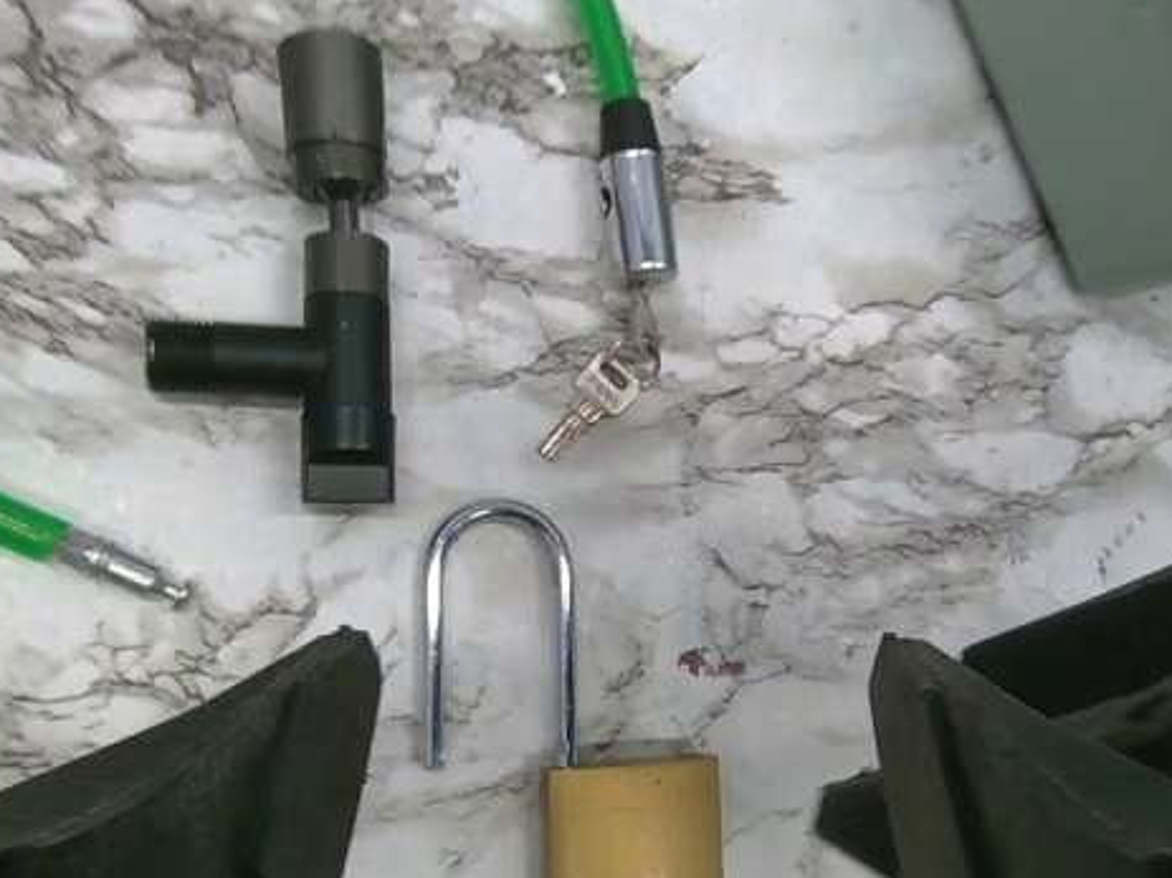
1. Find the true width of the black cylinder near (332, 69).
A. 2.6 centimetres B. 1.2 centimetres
A.
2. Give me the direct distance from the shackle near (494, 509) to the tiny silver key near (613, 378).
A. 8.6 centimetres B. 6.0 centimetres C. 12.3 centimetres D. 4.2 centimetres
B.
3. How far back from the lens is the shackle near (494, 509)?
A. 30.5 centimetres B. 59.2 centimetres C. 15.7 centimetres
A.
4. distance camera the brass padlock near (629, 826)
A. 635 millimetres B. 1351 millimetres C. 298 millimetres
C.
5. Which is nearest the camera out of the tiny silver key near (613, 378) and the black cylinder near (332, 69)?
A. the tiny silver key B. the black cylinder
B.
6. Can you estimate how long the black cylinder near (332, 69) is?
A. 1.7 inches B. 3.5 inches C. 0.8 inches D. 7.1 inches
A.
